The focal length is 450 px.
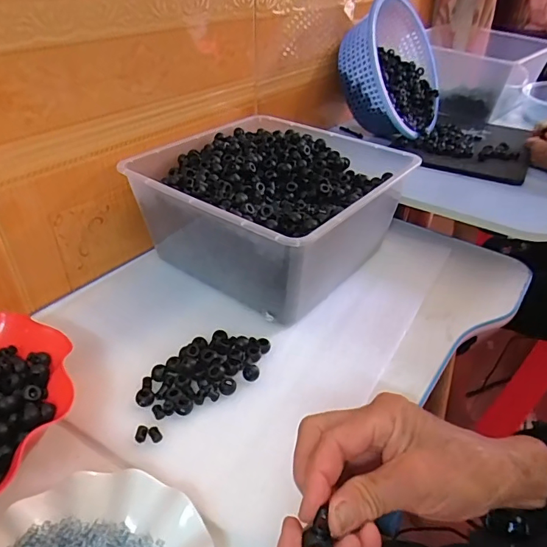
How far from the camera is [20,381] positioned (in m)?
0.421

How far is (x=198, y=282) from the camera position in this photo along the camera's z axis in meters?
0.605

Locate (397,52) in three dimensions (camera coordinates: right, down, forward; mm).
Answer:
(280, -499, 1009)

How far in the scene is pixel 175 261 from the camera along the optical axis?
0.624 m

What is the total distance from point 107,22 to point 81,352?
377 millimetres

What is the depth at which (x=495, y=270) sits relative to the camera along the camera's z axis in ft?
2.197

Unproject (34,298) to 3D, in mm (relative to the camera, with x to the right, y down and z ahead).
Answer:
(-301, 31, 561)

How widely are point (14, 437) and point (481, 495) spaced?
35.4 centimetres

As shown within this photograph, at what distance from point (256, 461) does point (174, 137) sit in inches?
18.54

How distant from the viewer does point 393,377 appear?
492 millimetres

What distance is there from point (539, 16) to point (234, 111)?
72.15 inches

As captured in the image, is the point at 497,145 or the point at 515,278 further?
the point at 497,145

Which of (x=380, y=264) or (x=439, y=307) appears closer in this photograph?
(x=439, y=307)

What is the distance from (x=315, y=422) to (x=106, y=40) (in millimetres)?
488

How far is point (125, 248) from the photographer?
0.664 m

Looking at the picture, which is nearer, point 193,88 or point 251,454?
point 251,454

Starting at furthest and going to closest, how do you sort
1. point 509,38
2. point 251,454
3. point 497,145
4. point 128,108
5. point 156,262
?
point 509,38 > point 497,145 > point 156,262 > point 128,108 > point 251,454

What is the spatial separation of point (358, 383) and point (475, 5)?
1.235 meters

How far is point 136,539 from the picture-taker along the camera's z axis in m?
0.341

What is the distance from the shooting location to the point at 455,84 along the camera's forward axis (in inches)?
41.65

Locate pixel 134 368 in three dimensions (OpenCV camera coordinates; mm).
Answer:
(-149, 101, 477)

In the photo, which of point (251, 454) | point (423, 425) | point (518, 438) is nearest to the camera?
point (423, 425)

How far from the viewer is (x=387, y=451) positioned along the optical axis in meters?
0.269
